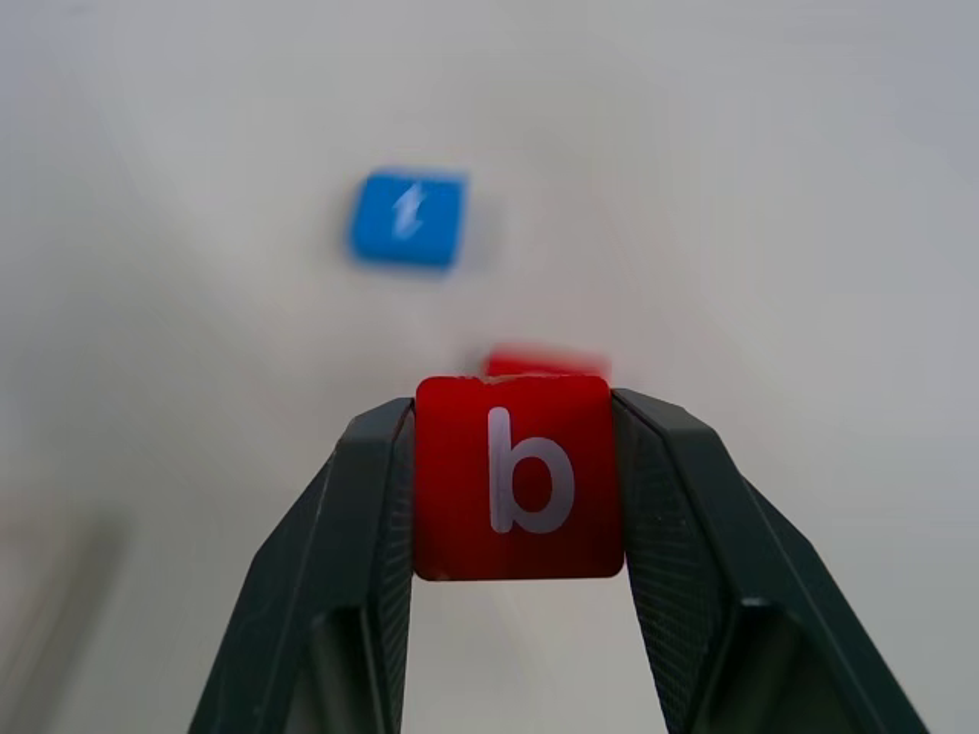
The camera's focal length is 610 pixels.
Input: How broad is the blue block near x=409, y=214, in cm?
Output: 3.2
